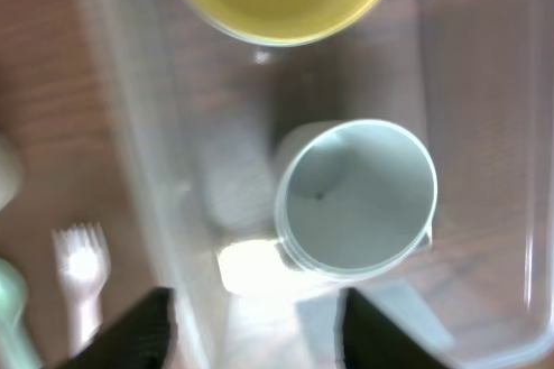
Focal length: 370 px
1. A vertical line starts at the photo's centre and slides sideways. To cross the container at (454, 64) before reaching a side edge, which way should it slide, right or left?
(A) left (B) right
B
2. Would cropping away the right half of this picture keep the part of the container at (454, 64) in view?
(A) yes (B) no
B
